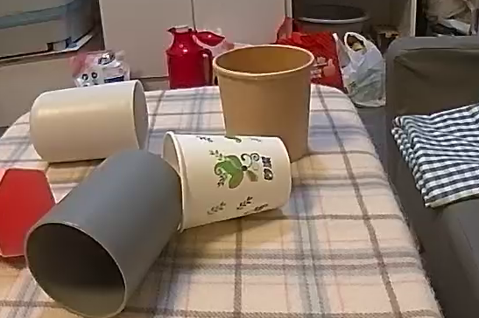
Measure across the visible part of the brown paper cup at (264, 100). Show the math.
Actual size ≈ 7.4 cm
Opposite edges: (220, 99), (309, 103)
Size in pixels = sqrt((309 - 220)^2 + (103 - 99)^2) = 89 px
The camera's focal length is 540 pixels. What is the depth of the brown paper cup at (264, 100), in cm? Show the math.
Distance from the camera = focal length * actual size / size in pixels = 540 * 7.4 / 89 = 44.9 cm
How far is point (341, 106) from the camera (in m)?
0.57
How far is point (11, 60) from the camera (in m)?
1.86
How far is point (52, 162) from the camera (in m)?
0.50
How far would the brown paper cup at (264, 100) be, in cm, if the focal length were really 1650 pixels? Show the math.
Distance from the camera = focal length * actual size / size in pixels = 1650 * 7.4 / 89 = 137.2 cm
